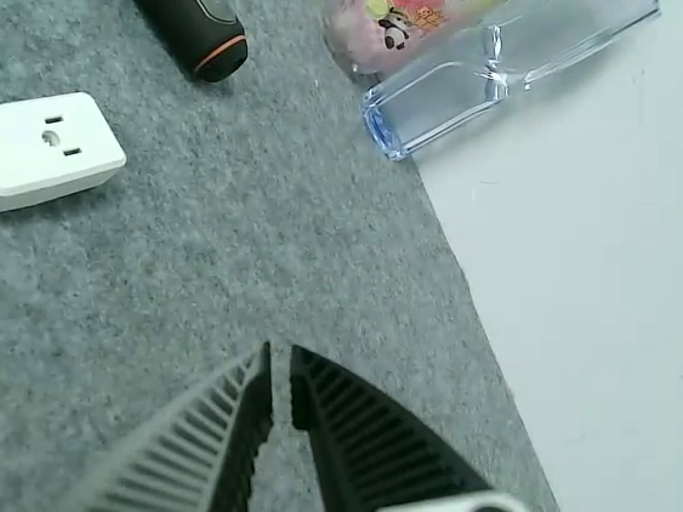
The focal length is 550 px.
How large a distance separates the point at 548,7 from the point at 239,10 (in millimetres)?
202

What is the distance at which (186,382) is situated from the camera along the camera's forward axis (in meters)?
0.213

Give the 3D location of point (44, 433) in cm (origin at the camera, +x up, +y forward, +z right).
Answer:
(-5.5, 16.5, -9.1)

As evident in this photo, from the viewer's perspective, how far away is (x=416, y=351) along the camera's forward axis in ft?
1.205

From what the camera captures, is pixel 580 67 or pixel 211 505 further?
pixel 580 67

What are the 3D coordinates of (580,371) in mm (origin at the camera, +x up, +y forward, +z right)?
(-94, 451, 194)

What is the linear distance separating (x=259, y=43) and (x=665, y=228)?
12.45 inches

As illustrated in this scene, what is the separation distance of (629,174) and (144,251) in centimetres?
35.5

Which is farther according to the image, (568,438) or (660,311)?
(568,438)

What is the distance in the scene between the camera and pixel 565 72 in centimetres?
42.4

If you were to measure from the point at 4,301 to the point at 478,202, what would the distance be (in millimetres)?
379

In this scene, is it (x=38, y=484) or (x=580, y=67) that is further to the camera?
(x=580, y=67)

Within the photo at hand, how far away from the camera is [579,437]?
0.459m

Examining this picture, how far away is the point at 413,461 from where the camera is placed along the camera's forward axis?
0.282 feet

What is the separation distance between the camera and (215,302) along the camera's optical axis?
0.240 metres

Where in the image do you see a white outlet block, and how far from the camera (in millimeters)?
(30, 160), 175 millimeters

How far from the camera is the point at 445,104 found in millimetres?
426

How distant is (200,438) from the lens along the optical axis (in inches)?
3.56

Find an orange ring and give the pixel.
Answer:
(221, 55)
